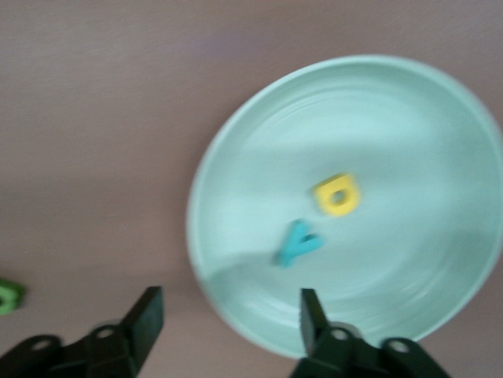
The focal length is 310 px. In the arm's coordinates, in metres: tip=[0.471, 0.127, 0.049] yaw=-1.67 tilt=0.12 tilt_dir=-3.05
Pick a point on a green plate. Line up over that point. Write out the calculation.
Green plate: at (398, 264)
Going straight down, the gripper lands at: (235, 263)
Error right in the image ≈ 0.117 m
Error up in the image ≈ -0.007 m
Image right, in the arm's axes = (cos(yaw), sin(yaw)) = (cos(-1.67), sin(-1.67)) = (-0.099, -0.995)
Image up, in the arm's axes = (-sin(yaw), cos(yaw)) = (0.995, -0.099)
Move = error right × image right + error up × image up = 0.117 × (-0.099, -0.995) + (-0.007) × (0.995, -0.099) = (-0.019, -0.116) m
Goal = tip + move = (0.471, 0.127) + (-0.019, -0.116) = (0.452, 0.011) m
Length of the move = √((-0.019)² + (-0.116)²) = 0.118 m
Lined up before moving (within 0.02 m)? 0.118 ≥ 0.02, so no
